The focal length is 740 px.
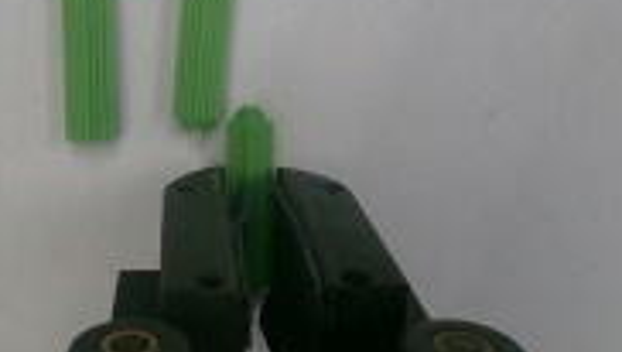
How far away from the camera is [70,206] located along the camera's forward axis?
10.7 cm

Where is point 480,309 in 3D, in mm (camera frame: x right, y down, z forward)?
(25, 21, 119)

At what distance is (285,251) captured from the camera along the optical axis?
9.0 centimetres

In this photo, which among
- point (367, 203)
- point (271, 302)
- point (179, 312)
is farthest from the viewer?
point (367, 203)

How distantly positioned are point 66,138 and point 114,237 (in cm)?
1.6

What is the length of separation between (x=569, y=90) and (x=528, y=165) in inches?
0.49

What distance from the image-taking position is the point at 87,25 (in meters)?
0.104

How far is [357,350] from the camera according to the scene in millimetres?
79

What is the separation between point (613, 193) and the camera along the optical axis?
0.397 ft

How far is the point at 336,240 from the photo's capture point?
8.5 centimetres

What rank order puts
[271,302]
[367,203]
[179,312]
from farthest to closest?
[367,203]
[271,302]
[179,312]

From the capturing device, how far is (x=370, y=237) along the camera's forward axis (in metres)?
0.086

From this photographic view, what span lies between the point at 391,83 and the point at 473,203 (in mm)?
22

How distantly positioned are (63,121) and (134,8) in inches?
0.77

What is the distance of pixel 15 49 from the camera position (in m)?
0.104

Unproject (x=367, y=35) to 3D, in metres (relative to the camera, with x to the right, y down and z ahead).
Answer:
(0.008, -0.020, 0.113)

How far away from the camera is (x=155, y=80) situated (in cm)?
10.8

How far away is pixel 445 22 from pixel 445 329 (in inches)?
2.09

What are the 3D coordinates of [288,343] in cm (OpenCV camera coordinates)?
(-0.3, 2.0, 8.8)

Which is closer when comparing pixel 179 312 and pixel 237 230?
pixel 179 312

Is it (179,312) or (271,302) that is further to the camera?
(271,302)

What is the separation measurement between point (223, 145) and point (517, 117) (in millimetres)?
44
